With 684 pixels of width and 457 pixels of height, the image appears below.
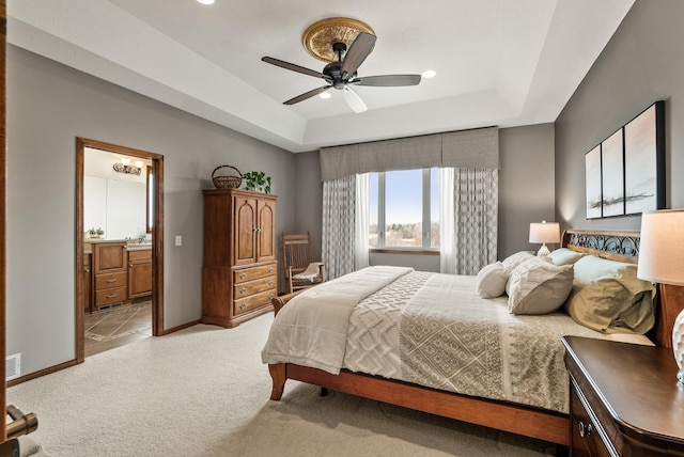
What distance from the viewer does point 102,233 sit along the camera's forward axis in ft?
16.7

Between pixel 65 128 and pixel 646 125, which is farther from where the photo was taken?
pixel 65 128

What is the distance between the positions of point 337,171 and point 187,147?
7.71ft

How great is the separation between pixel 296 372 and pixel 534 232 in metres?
3.09

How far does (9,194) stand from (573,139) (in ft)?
17.2

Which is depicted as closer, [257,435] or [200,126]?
[257,435]

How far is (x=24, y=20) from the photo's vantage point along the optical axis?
6.91 feet

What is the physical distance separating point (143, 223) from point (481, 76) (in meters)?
5.98

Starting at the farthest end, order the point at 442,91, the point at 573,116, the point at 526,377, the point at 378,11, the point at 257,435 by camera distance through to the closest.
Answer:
the point at 442,91, the point at 573,116, the point at 378,11, the point at 257,435, the point at 526,377

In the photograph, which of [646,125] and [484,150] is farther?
[484,150]

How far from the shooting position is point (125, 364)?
279 centimetres

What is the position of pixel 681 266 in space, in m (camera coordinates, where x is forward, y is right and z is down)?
(1.00, 1.09, 0.12)

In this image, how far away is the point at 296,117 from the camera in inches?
191

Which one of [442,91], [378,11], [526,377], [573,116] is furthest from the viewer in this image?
[442,91]

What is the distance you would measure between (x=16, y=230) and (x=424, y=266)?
4569mm

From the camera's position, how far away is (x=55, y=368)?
8.68ft

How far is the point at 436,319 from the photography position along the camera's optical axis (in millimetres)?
1838

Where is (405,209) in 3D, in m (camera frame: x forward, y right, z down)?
(5.06, 1.04, -0.30)

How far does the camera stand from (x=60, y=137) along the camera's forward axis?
270cm

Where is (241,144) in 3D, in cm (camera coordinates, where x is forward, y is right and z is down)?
(459, -149, -124)

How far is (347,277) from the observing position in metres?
2.98

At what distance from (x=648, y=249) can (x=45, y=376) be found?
3.98 metres

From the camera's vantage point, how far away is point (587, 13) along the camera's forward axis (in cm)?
208
